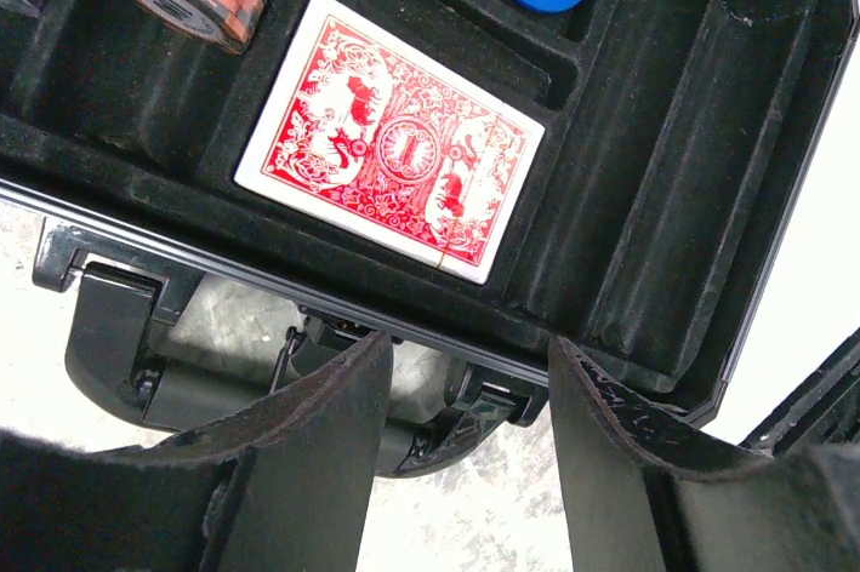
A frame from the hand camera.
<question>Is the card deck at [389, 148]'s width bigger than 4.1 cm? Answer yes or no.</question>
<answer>Yes</answer>
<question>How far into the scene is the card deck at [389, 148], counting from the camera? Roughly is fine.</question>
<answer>17 cm</answer>
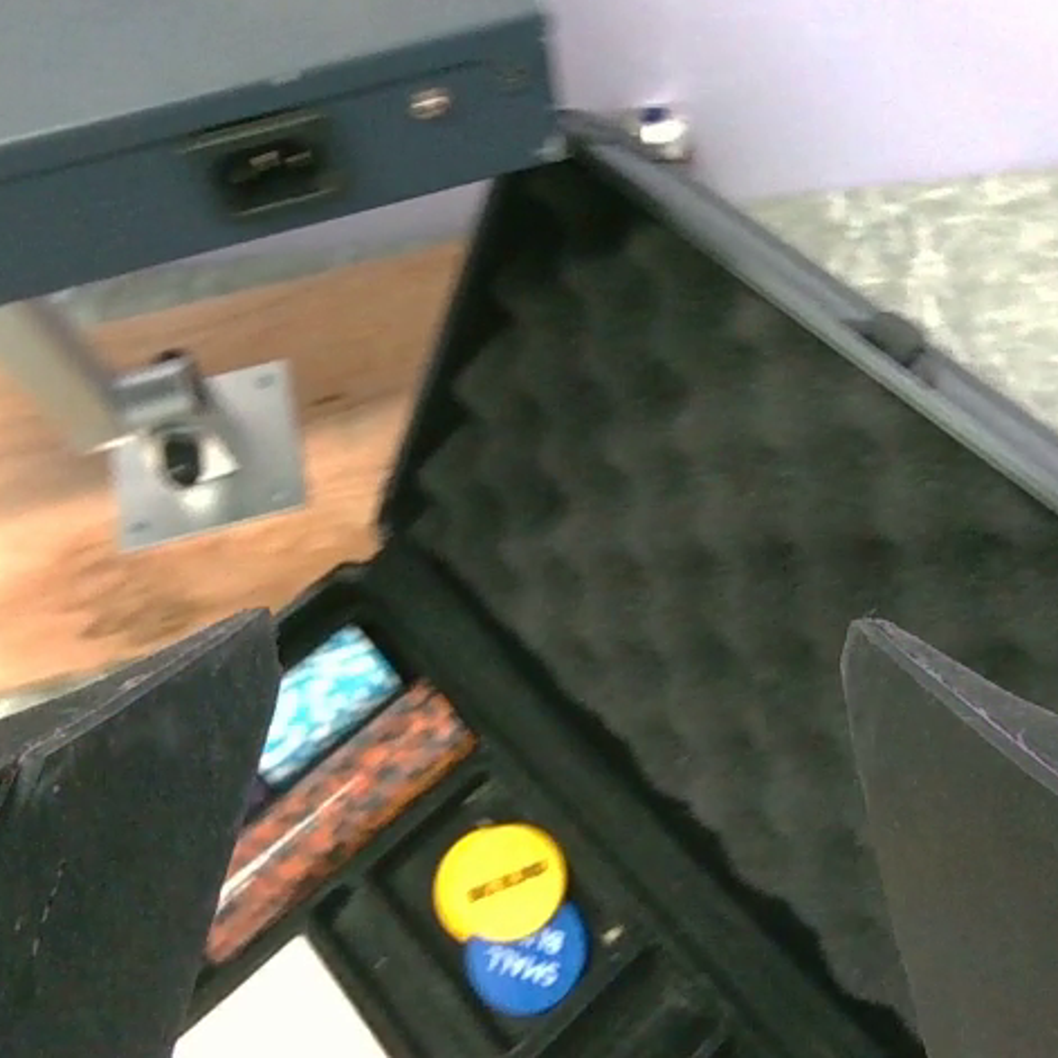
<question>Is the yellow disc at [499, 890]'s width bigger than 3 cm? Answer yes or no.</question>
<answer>Yes</answer>
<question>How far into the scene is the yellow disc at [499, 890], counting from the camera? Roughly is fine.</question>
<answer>41 cm</answer>
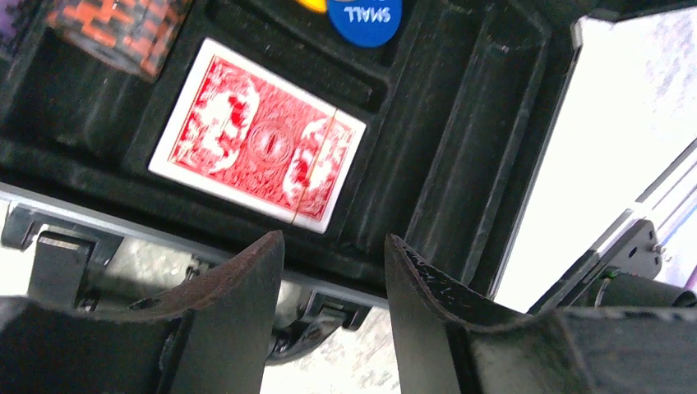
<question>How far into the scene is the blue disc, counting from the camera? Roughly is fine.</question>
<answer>20 cm</answer>
